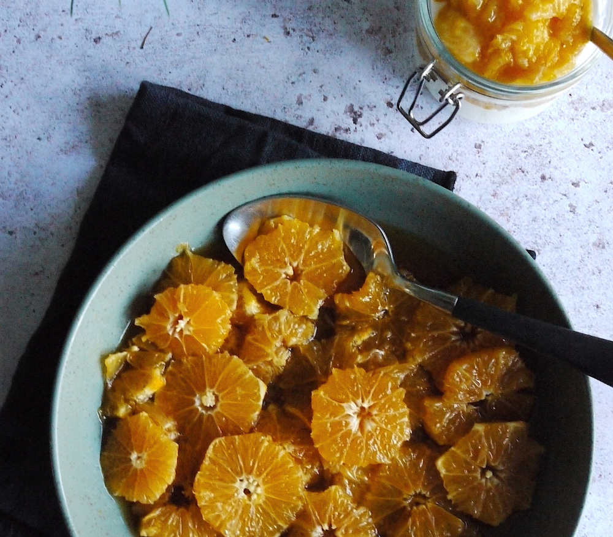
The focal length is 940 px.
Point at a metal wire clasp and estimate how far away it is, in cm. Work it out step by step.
Position in the image: (444, 99)
Opposite edges: (422, 135), (436, 60)
Apparent size = sqrt((436 - 422)^2 + (135 - 60)^2) = 76 px
Actual size ≈ 4.0 cm
Depth = focal length * actual size / apparent size = 940 * 4.0 / 76 = 49.5 cm
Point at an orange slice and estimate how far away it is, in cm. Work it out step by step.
Position in the image: (211, 396)
Opposite edges: (156, 395), (263, 398)
Apparent size = sqrt((263 - 156)^2 + (398 - 395)^2) = 107 px
Actual size ≈ 5.4 cm
Depth = focal length * actual size / apparent size = 940 * 5.4 / 107 = 47.4 cm
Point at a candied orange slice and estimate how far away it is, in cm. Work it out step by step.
Position in the image: (491, 470)
Opposite edges: (458, 508), (527, 427)
Apparent size = sqrt((527 - 458)^2 + (508 - 427)^2) = 106 px
Actual size ≈ 5.3 cm
Depth = focal length * actual size / apparent size = 940 * 5.3 / 106 = 47.0 cm
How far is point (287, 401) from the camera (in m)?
0.488
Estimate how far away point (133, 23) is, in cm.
52.7
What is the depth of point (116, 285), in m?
0.469
